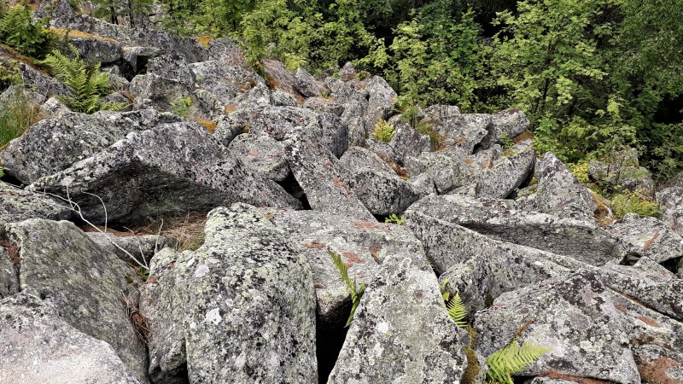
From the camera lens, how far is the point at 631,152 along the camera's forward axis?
611 inches

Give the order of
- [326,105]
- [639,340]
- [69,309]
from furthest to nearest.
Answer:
[326,105], [639,340], [69,309]

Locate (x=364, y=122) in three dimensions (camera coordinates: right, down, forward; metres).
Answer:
(0.75, -2.21, 14.83)

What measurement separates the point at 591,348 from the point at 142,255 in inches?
203

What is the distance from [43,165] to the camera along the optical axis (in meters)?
6.33

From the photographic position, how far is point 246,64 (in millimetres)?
15706

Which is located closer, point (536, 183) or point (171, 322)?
point (171, 322)

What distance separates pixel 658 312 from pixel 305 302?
503 cm

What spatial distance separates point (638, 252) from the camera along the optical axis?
8995 millimetres

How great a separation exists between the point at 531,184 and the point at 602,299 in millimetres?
8448

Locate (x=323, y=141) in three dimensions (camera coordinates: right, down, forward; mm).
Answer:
(-381, -1109, 10212)

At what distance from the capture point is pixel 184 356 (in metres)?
3.94

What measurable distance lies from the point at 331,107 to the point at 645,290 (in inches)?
405

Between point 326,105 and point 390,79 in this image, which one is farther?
point 390,79

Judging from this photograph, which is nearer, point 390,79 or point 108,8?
point 108,8

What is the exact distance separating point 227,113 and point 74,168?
6.16 m

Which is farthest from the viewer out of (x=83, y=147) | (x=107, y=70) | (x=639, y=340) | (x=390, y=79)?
(x=390, y=79)

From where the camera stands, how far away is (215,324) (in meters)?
3.99

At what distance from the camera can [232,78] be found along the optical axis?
1433 cm

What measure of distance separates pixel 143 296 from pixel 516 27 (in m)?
19.5

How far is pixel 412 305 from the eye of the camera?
444 cm

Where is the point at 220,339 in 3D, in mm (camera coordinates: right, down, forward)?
(-1020, 1245, 3940)

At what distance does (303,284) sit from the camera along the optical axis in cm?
469
